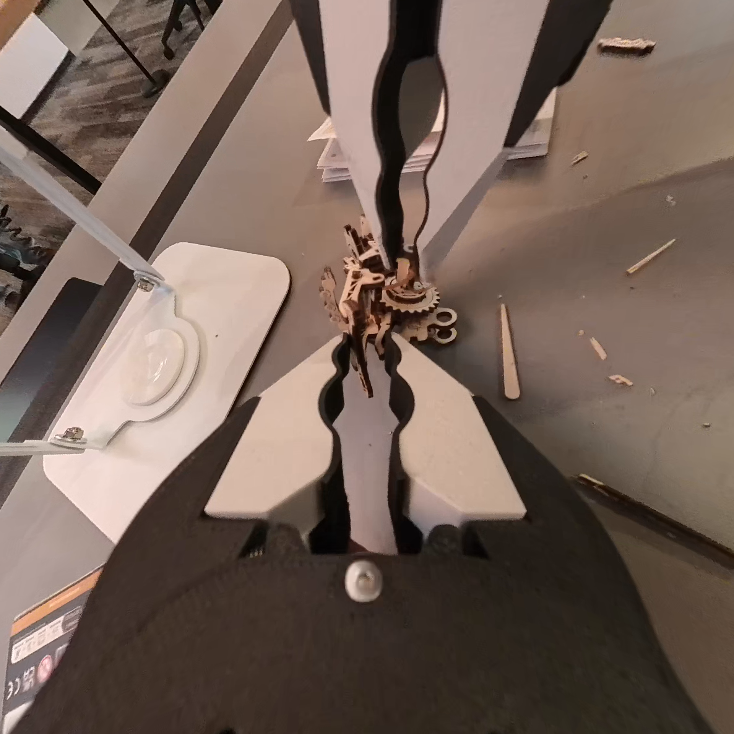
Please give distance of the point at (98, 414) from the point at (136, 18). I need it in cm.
~468.5 cm
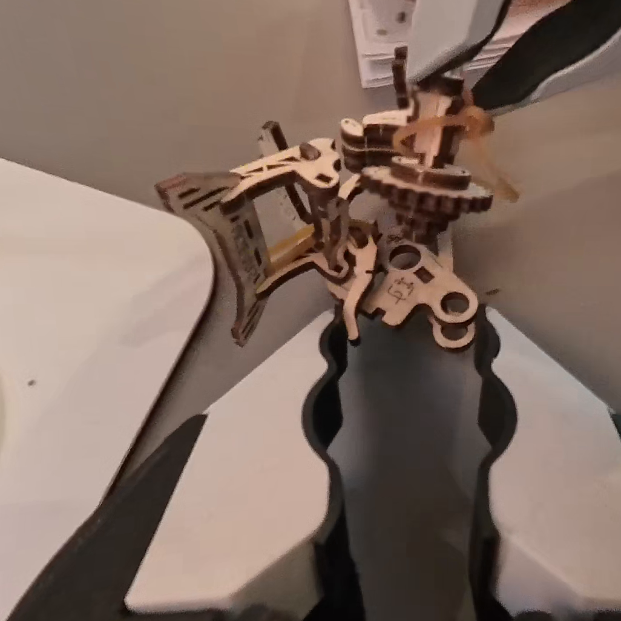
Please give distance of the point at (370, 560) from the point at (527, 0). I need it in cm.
~21.1 cm
